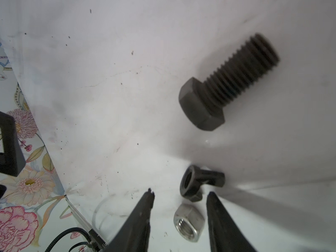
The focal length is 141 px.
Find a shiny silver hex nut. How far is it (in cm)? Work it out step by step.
Pixel: (189, 225)
Edge pixels: (174, 215), (203, 228)
Apparent span = √((203 − 174)² + (228 − 215)²) = 32 px
True span ≈ 2.5 cm
Distance = focal length × true span / apparent span = 141 × 2.5 / 32 = 11.0 cm
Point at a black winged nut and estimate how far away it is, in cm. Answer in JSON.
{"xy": [209, 181], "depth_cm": 8.9}
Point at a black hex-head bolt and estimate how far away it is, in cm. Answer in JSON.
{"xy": [225, 87], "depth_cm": 5.8}
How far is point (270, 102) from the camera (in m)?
0.064
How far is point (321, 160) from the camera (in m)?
0.061
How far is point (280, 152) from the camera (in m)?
0.069
